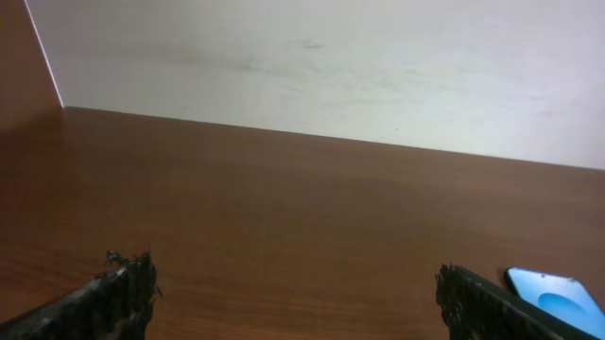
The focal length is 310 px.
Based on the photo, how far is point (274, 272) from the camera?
0.318m

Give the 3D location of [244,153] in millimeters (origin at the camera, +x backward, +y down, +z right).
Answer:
(-542, -30, -104)

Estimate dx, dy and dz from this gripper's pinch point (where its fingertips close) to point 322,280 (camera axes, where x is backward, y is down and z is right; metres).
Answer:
(-0.218, 0.079, 0.021)

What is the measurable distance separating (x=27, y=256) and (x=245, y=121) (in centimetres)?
41.1

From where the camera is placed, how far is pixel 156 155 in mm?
507

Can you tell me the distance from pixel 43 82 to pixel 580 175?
41.74 inches

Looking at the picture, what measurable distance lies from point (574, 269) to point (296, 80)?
49.4 cm

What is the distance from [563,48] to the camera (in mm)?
508

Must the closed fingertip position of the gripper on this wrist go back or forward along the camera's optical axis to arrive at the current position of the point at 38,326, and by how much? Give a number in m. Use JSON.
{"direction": "back", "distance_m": 0.037}

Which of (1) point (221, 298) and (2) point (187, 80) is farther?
(2) point (187, 80)

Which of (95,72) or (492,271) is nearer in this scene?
(492,271)

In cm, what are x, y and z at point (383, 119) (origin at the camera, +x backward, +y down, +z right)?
(-60.3, -10.0, 15.7)

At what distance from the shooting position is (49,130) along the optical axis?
550 millimetres

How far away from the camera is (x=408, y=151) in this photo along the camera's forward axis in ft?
1.998

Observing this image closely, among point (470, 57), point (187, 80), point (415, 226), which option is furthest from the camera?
point (187, 80)

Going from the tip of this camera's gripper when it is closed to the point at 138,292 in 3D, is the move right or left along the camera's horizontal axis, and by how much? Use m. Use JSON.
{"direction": "left", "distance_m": 0.047}

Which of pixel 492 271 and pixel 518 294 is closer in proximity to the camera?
pixel 518 294

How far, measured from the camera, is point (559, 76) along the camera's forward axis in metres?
0.529

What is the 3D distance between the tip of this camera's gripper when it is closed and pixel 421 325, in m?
0.239

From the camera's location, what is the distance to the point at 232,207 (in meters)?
0.407

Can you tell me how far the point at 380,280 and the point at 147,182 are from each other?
0.339 meters

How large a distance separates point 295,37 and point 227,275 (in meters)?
0.420

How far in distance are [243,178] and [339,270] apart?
0.218 meters

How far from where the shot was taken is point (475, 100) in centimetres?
56.5

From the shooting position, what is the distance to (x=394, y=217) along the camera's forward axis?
16.42 inches

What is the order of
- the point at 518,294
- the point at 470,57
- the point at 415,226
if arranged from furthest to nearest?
the point at 470,57 > the point at 415,226 > the point at 518,294

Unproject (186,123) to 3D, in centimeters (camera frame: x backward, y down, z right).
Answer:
(-63.5, -9.8, -24.1)
